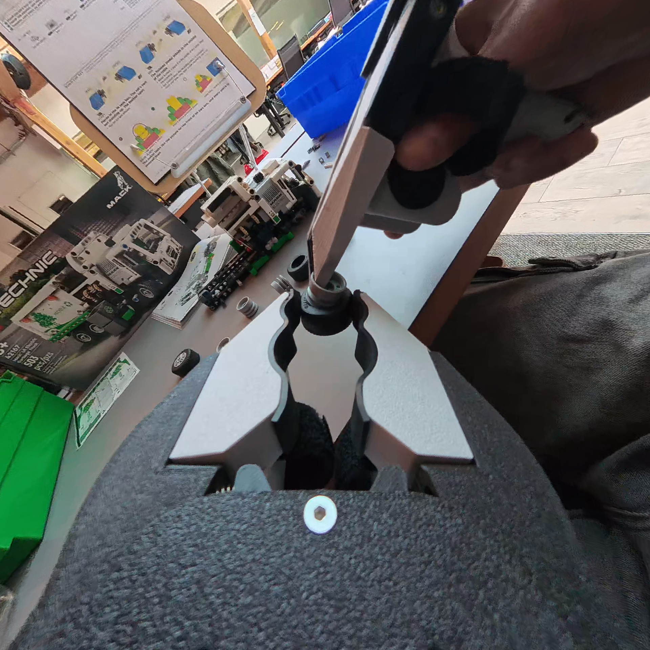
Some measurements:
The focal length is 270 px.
Question: How much extra distance from the camera does the blue bin seen at [327, 88] have compared with the green bin seen at [24, 457]?
Answer: 5.7in

Question: Quick one: depth of the black tyre seen at [325, 325]?
Answer: 5.1in

Question: distance from camera to the grey table seen at [387, 267]?
Answer: 8.3in

Question: Calculate the distance from the partly built white truck seen at [253, 207] to the blue bin seen at [327, 88].
Answer: 12.9in

